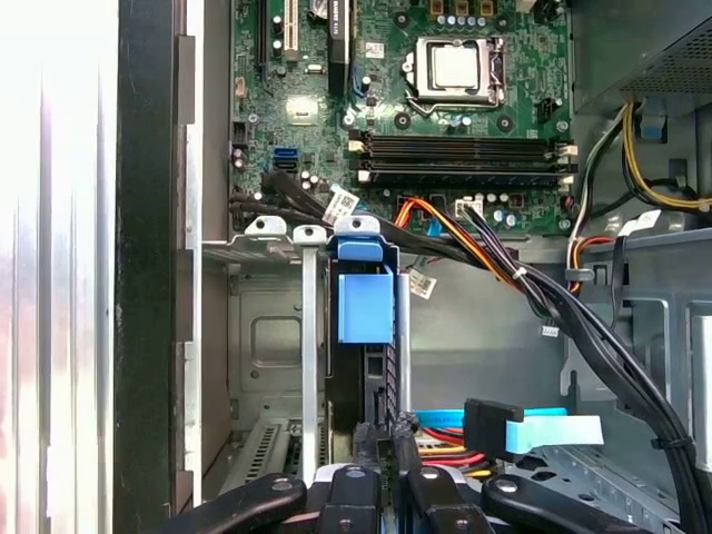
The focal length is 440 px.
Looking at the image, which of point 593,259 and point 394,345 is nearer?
point 394,345

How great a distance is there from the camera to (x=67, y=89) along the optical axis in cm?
31.3

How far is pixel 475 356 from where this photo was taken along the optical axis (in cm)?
33.0

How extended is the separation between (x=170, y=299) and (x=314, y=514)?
0.270ft

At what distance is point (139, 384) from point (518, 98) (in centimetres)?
30.8

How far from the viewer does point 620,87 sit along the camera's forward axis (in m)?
0.29

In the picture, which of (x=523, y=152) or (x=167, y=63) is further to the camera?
(x=523, y=152)

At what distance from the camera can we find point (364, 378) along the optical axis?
0.557 ft

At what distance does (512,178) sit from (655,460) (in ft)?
0.61

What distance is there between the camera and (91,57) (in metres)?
0.31

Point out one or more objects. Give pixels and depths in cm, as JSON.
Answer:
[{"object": "motherboard", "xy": [445, 100], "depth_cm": 31.4}, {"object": "disk", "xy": [366, 379], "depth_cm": 17.0}]

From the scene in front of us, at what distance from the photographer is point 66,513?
0.31 m

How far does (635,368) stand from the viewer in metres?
0.22

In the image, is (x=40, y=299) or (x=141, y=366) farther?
(x=40, y=299)

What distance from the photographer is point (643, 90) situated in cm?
29.5

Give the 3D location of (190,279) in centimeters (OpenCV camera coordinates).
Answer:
(-5.7, 0.3, 15.3)

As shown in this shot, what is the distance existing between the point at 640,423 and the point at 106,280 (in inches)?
14.12

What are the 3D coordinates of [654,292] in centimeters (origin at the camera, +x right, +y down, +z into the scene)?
(16.5, 1.1, 24.1)
